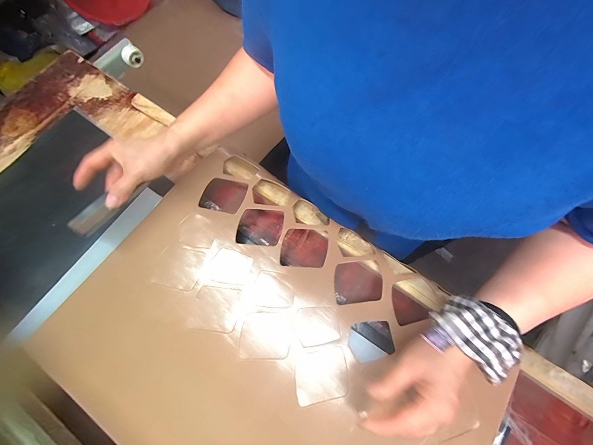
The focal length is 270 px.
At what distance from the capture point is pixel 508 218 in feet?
0.667

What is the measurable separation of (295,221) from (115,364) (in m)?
0.323

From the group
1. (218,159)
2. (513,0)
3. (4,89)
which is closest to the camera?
(513,0)

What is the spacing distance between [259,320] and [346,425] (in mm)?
166

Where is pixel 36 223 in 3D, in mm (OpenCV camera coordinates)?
(-443, 1, 456)

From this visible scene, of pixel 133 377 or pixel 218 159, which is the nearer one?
pixel 133 377

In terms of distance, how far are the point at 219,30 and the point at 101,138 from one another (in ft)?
4.057

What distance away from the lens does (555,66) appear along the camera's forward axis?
5.63 inches

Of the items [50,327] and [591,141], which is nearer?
[591,141]

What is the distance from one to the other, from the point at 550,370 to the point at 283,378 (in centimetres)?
36.3

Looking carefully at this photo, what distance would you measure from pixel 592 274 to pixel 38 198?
79.8 cm

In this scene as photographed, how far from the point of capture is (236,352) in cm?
35.7

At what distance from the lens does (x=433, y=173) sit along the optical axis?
0.205 meters

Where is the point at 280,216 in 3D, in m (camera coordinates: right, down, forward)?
(-0.027, -0.011, 0.464)

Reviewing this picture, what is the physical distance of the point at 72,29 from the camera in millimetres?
1366

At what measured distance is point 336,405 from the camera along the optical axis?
0.337 m

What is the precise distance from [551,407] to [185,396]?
1.681ft

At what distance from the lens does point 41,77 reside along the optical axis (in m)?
0.552

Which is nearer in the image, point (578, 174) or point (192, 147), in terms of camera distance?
point (578, 174)

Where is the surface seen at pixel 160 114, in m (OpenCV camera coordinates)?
(-0.267, -0.212, 0.526)

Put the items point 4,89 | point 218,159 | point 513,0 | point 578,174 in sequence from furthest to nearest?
point 4,89 → point 218,159 → point 578,174 → point 513,0

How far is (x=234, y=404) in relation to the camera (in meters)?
0.353

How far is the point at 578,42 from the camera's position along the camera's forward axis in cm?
13.3
